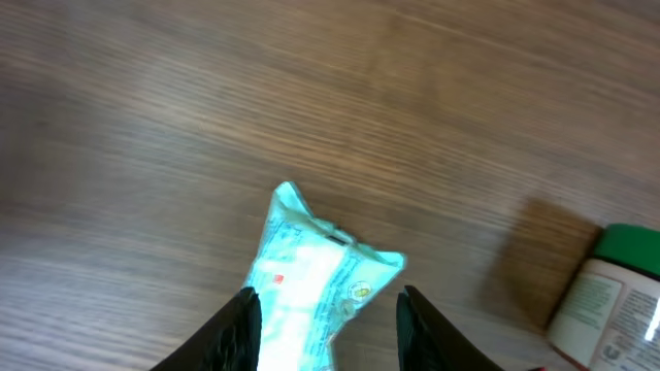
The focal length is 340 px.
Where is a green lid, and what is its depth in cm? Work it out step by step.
Pixel: (629, 243)
Endpoints: (626, 265), (637, 225)
Apparent size = √((637 - 626)² + (265 - 225)²) = 41 px
Actual size ≈ 2.3 cm
Distance = focal length · actual size / apparent size = 340 · 2.3 / 41 = 19.1 cm
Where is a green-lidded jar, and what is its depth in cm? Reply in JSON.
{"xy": [603, 334], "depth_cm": 17.3}
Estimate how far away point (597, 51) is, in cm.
20.9
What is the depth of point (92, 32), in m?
0.178
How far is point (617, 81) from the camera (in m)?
0.212
